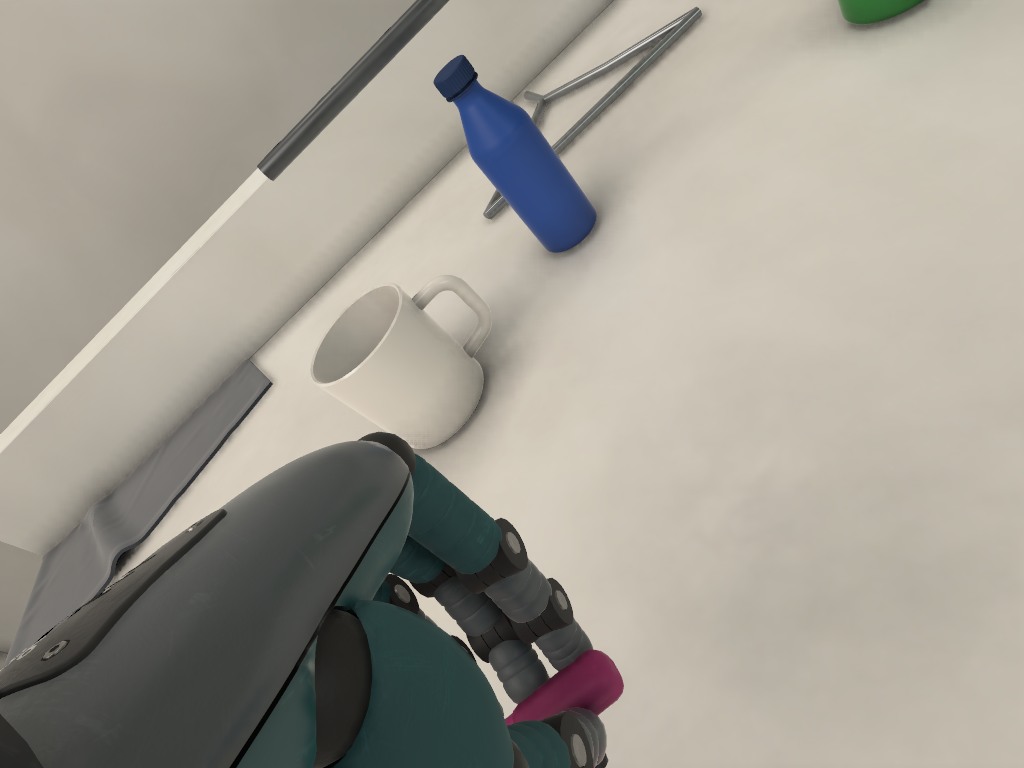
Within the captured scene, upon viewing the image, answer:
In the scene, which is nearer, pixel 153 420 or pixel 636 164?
pixel 636 164

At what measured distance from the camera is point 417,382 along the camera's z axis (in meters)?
0.41

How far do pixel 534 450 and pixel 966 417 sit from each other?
0.22 meters

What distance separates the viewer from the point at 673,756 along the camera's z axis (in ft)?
0.79

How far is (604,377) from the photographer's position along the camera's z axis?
38.5 centimetres

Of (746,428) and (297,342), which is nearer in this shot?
(746,428)

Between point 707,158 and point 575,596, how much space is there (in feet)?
1.09

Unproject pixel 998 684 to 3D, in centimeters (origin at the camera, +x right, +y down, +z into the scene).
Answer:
(15.8, 9.8, 19.6)

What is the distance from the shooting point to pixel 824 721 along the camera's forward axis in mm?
218

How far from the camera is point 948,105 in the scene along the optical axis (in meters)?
0.34

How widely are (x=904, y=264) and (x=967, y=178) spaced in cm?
5.8

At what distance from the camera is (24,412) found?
834 millimetres

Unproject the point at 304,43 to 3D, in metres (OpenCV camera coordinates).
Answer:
(-0.352, -0.577, 1.019)

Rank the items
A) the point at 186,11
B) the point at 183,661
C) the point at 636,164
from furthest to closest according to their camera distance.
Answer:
the point at 186,11, the point at 636,164, the point at 183,661

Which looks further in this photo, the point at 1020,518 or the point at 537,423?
the point at 537,423

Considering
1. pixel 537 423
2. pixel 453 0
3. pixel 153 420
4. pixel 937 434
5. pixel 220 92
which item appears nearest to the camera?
pixel 937 434

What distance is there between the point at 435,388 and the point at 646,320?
15.0cm

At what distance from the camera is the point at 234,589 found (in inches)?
3.29

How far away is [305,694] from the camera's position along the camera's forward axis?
8.1 centimetres

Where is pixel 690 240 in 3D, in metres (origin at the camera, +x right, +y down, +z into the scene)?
(0.121, -0.098, 0.409)

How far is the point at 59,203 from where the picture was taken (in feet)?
3.34

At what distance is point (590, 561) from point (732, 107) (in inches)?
14.42

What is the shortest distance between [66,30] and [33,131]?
0.17m
